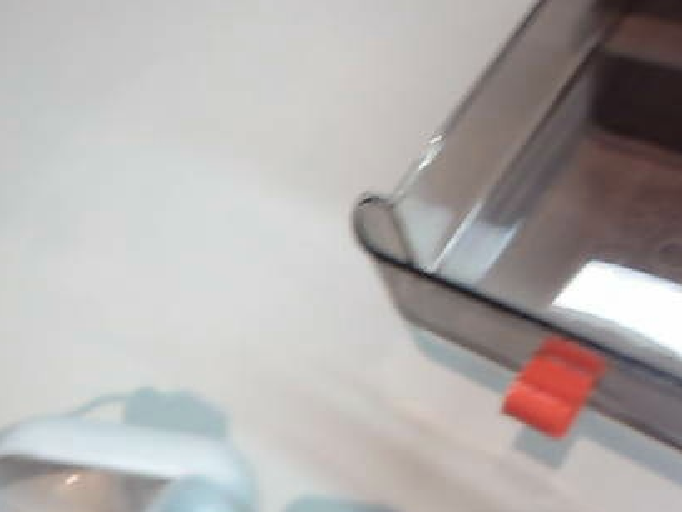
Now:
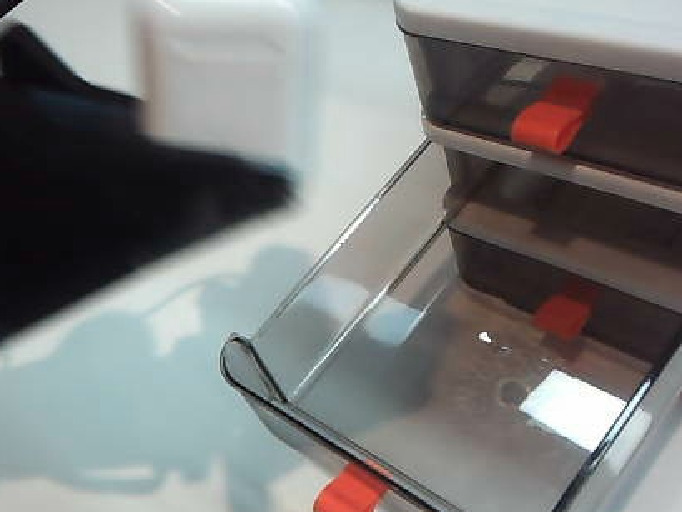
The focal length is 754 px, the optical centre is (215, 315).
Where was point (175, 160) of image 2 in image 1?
moved
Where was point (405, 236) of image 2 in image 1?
[553, 64]
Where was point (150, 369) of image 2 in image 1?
[210, 265]
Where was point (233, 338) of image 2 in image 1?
[364, 199]
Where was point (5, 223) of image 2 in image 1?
moved
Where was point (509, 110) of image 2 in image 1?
out of view
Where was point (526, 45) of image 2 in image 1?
out of view
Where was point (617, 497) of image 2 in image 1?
out of view
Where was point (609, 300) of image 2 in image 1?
out of view
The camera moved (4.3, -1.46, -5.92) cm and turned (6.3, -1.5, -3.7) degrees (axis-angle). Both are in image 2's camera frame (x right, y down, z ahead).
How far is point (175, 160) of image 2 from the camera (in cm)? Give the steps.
In image 1: it moved, so can't triangulate
Estimated depth ~ 17.7 cm
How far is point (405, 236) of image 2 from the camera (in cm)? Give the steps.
In image 1: (553, 64)
Lens distortion: small
Corrected for the turn = (553, 64) rotated by (-6.3, 1.5, 3.7) degrees = (580, 173)
Parallax in x = 580 - 405 = 175 px
Pixels from centre = 580 - 215 = 365 px
Depth = (focal length * move right - pixels from centre * move ahead) / parallax = (754 * 4.3 - 365 * (-5.92)) / 175 = (3242.2 - (-2160.8)) / 175 = 5403 / 175 = 30.9 cm
